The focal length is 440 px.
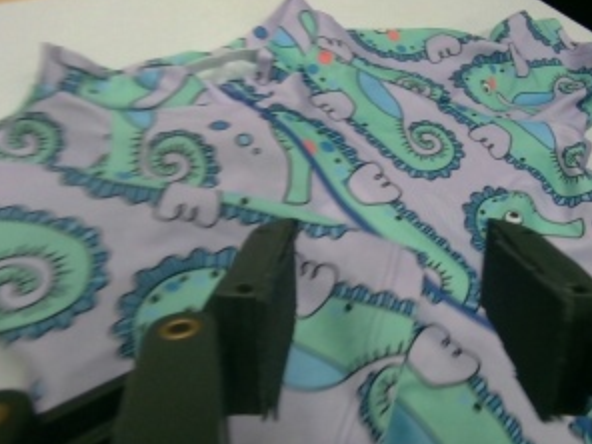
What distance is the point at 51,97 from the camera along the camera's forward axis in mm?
187

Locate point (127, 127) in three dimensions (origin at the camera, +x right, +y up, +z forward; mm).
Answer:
(-68, 39, 187)

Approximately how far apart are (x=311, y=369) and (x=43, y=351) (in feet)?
0.250

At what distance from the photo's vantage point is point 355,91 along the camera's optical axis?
0.761 feet

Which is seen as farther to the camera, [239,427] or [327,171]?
[327,171]

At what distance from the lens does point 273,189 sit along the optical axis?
17.9cm

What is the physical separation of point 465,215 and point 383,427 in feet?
0.341

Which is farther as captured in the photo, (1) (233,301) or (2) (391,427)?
(2) (391,427)

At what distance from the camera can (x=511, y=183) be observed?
0.674 ft

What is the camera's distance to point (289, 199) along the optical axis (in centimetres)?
17.9

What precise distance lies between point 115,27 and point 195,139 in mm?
110

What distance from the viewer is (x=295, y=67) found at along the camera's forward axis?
23.1 cm

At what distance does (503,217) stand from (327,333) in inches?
4.02

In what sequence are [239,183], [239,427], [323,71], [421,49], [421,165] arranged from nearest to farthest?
[239,427] < [239,183] < [421,165] < [323,71] < [421,49]

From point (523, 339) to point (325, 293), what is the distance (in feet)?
0.267

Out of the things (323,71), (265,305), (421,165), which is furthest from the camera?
(323,71)

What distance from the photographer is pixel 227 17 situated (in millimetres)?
270

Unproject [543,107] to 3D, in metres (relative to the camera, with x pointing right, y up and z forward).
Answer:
(0.151, 0.070, 0.250)

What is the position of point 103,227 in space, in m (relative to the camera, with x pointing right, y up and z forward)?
(-0.065, -0.002, 0.156)

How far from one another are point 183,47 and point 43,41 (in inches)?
2.59

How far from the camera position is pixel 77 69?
7.45 inches

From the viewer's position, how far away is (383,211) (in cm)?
18.5

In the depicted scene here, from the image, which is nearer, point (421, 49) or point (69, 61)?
point (69, 61)
